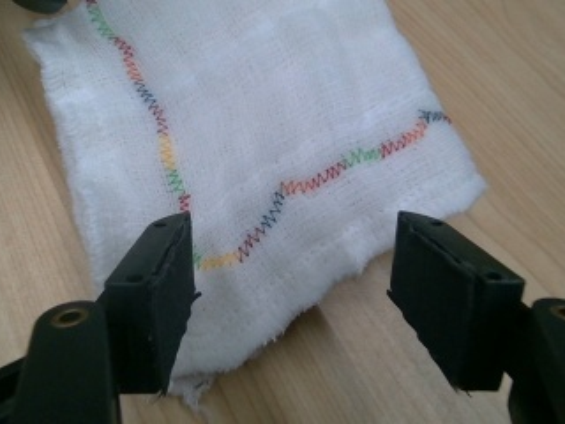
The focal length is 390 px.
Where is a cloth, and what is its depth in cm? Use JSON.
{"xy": [246, 110], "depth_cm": 12.8}
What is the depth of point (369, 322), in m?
0.13
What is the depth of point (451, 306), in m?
0.07
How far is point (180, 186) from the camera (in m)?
0.12
